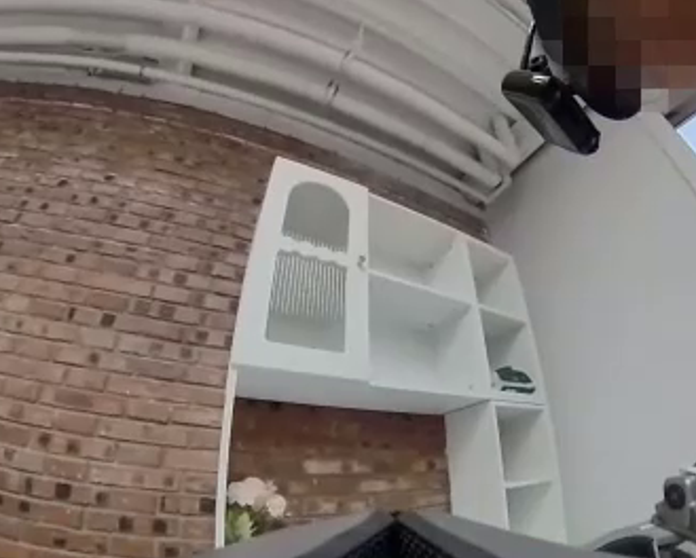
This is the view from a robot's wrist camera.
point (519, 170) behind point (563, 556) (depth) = 1.808 m
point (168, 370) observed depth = 0.852 m
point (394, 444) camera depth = 0.981 m
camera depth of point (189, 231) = 1.125 m
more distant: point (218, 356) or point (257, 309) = point (218, 356)
